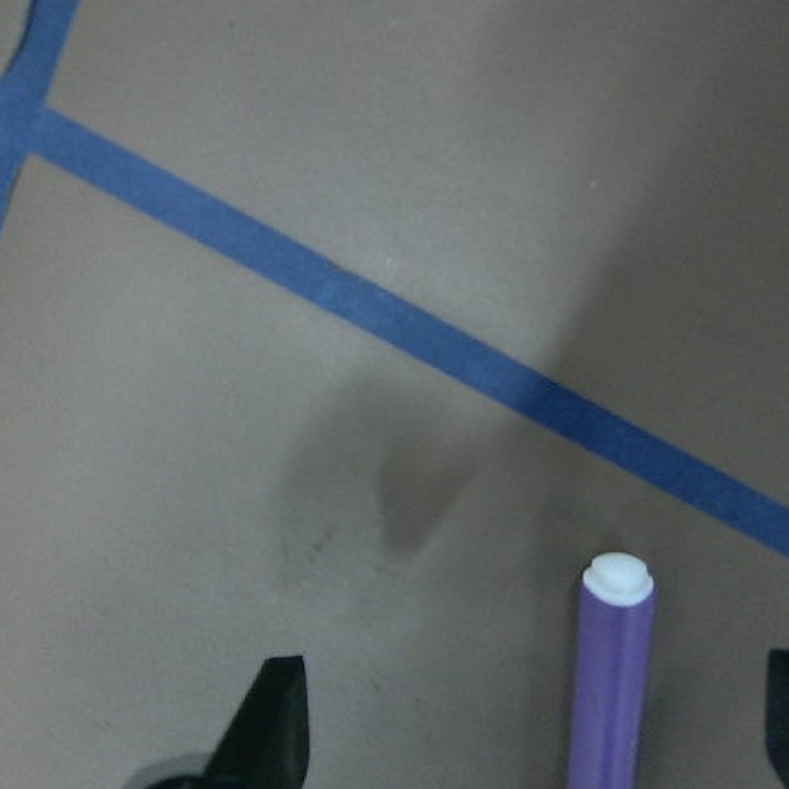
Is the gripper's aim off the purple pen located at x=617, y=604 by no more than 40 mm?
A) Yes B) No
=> A
